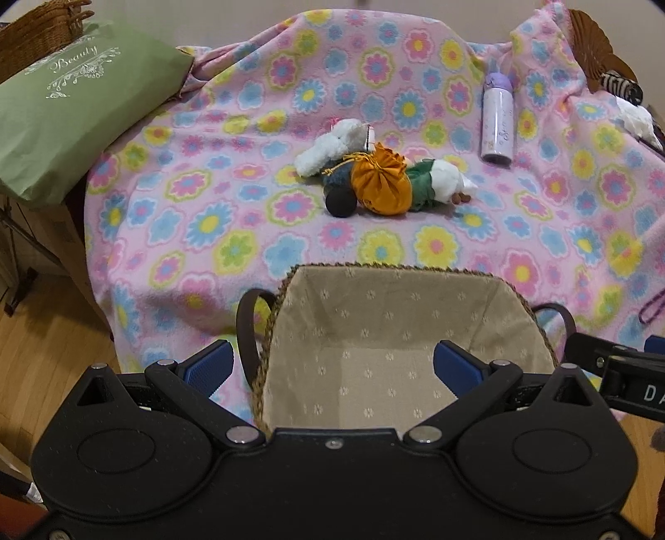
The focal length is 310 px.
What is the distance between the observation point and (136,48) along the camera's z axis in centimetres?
37.7

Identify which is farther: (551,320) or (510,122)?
(510,122)

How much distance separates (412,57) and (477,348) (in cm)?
50.9

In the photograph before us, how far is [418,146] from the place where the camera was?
0.526 metres

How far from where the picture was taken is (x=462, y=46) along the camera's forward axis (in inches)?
17.63

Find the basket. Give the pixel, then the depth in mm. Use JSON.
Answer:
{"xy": [374, 272], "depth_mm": 299}

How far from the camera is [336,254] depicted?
0.321 meters

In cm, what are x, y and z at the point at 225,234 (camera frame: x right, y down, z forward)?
(-12.8, -4.3, 34.0)

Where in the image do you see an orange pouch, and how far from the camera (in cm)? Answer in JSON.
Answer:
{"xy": [380, 183], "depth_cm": 33.0}

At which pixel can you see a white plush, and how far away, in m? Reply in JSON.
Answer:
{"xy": [333, 146], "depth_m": 0.389}

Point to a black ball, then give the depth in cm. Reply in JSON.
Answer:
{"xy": [340, 202], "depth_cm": 35.8}

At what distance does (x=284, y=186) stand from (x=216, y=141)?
0.182 metres

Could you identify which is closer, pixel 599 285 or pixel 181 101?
pixel 599 285

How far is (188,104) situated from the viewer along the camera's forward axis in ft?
1.715

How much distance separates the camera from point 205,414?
6.4 cm

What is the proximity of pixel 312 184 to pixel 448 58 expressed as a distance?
37.6 cm

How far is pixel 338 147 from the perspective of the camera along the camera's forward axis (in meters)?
0.383

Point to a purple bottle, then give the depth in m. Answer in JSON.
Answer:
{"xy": [497, 119], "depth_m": 0.470}

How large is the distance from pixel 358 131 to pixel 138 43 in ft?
1.597

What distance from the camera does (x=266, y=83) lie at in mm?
506

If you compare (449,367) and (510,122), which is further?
(510,122)

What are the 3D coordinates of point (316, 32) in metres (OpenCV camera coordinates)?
(-0.036, -0.444, 0.450)

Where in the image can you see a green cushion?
(71,112)
